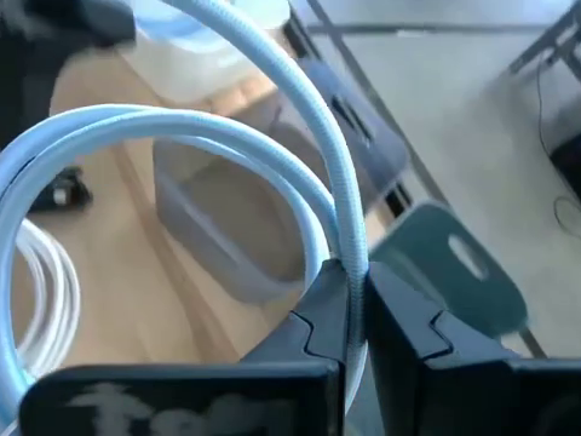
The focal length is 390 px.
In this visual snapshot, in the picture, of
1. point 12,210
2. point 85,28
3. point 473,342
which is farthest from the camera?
point 85,28

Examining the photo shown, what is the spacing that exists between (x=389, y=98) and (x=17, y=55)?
197.5 centimetres

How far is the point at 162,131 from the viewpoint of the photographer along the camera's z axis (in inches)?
4.20

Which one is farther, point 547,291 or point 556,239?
point 556,239

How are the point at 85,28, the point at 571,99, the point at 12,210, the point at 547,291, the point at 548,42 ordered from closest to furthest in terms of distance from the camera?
1. the point at 12,210
2. the point at 85,28
3. the point at 547,291
4. the point at 548,42
5. the point at 571,99

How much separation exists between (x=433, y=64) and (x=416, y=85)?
0.280 meters

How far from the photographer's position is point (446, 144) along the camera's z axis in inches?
78.42

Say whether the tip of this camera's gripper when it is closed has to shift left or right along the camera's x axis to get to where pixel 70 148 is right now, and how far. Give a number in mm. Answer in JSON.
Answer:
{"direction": "left", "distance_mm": 78}

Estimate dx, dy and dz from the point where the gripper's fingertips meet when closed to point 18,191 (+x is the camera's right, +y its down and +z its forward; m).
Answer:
(-0.092, -0.025, 0.002)

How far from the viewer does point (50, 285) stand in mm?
277

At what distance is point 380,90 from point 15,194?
205.2cm

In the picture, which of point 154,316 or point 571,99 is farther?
point 571,99

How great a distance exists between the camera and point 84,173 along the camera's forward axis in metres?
0.320

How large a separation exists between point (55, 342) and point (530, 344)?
185.7cm

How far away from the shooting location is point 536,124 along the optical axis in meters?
2.433

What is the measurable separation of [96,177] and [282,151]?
0.861 ft

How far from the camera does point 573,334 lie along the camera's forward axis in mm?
1739

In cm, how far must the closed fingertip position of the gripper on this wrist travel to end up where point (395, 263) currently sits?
29.6

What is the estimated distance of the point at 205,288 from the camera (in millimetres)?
314

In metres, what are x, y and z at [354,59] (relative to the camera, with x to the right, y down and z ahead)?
(0.331, -0.814, 1.999)

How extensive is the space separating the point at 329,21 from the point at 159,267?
2082 millimetres

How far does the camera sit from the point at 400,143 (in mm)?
350

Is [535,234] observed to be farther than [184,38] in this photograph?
Yes

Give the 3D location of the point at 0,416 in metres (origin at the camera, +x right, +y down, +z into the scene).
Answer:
(-0.078, 0.054, 0.114)

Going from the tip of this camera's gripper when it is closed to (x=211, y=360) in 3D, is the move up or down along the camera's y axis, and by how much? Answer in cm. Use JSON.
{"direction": "down", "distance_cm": 8.6}

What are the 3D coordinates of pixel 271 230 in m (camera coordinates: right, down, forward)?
(-0.016, 0.011, 0.358)

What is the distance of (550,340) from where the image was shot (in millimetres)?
1668
